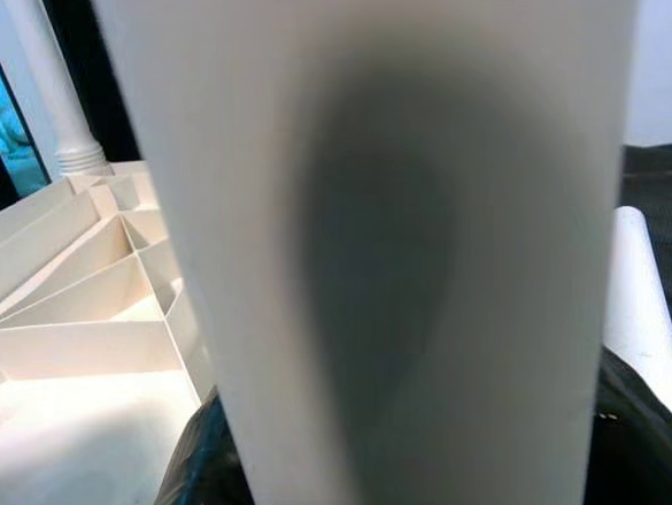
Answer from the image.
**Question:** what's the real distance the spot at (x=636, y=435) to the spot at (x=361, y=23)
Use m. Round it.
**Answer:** roughly 0.06 m

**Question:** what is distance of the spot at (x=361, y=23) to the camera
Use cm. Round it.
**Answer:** I'd say 4 cm.

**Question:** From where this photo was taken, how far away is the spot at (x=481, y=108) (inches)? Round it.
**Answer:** That's 2 in.

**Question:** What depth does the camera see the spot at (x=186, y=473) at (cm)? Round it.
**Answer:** 6 cm from the camera.

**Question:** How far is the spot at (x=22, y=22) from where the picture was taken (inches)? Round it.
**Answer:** 18 in, roughly.

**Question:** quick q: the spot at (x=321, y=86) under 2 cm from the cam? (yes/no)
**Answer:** no

